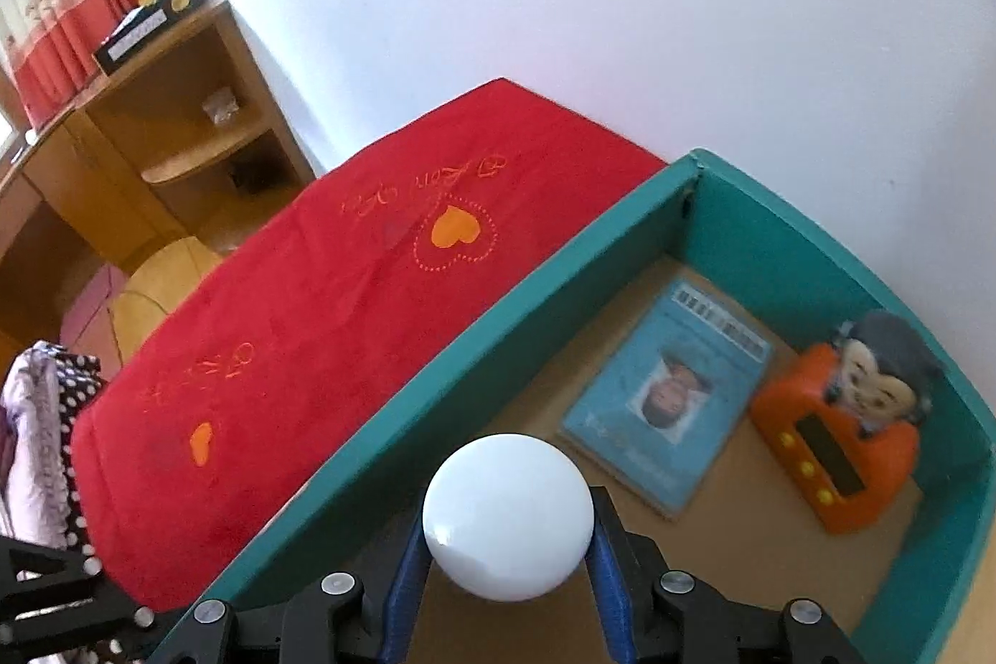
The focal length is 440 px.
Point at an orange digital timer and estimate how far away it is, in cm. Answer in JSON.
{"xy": [847, 475], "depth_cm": 11.4}
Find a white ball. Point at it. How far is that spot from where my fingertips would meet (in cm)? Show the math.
Where the fingertips would meet: pixel (514, 508), depth ≈ 12.9 cm
White ball: pixel (508, 507), depth ≈ 9.6 cm
Ahead = object depth - fingertip depth = 9.6 - 12.9 = -3.3 cm
Right of the fingertips ≈ -0.2 cm
Down from the fingertips ≈ -0.9 cm
Total distance = √(ahead² + right² + down²) = √((-3.3)² + (-0.2)² + (-0.9)²) = 3.4 cm
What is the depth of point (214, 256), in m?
1.228
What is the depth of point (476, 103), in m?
0.246
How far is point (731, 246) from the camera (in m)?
0.155
